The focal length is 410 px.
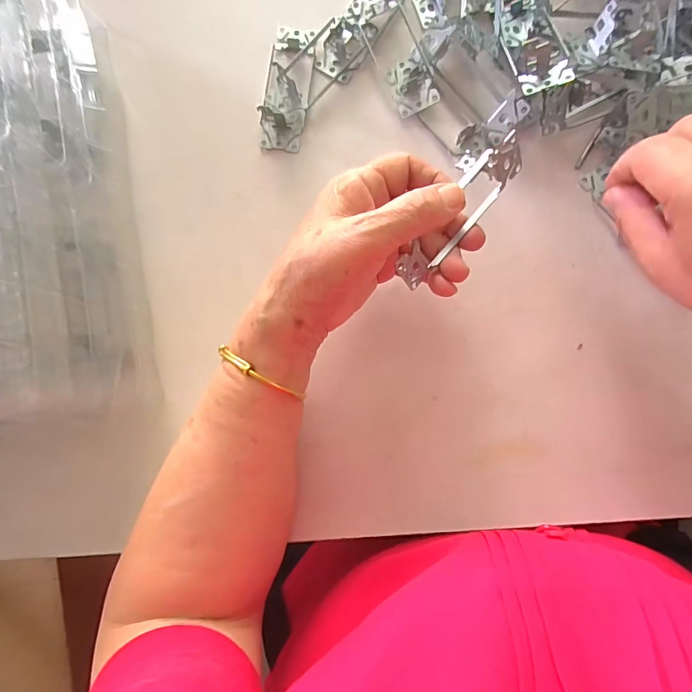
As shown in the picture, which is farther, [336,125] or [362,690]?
[336,125]

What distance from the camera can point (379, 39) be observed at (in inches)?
13.22

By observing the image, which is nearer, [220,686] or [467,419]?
[220,686]

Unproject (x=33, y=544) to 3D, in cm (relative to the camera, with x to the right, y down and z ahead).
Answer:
(-24.7, 15.7, 32.2)

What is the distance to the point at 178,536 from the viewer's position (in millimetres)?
242

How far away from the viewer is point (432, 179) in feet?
0.86

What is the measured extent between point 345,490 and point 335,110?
30.4cm

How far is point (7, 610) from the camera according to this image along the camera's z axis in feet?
1.93

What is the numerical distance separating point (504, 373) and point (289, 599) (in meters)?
0.29

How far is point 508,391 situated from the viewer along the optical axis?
31.3 cm

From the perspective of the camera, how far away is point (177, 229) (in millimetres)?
330

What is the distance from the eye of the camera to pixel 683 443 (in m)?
0.30

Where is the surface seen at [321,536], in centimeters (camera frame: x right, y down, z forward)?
(-1.8, 14.2, 30.5)

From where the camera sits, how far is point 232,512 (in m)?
0.25

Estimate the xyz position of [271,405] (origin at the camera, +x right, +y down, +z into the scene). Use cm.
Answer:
(-4.7, 3.7, 25.4)

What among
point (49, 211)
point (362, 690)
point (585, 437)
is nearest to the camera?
point (362, 690)

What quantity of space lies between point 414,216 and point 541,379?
173mm

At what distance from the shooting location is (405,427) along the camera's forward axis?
1.029 ft

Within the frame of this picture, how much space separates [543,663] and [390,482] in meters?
0.15

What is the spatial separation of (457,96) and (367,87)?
0.241 feet

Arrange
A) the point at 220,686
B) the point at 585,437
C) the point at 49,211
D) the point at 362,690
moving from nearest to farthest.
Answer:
the point at 362,690 < the point at 220,686 < the point at 49,211 < the point at 585,437

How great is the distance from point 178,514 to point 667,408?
1.127ft

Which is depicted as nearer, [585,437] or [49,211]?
[49,211]
